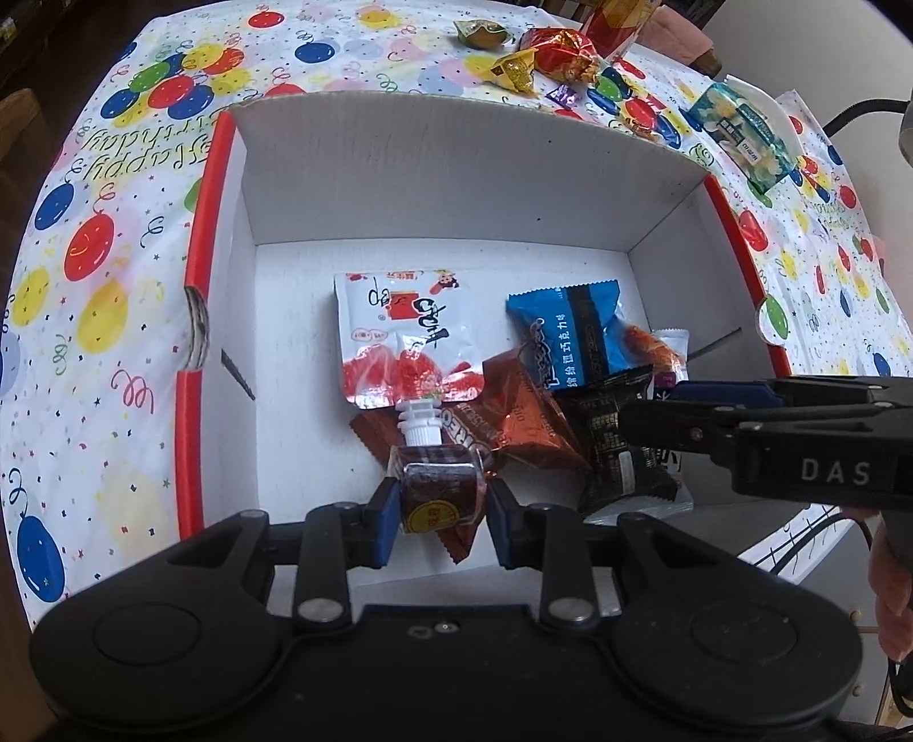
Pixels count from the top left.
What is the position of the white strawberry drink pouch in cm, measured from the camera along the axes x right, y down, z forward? (-1.9, -2.2, 19.5)
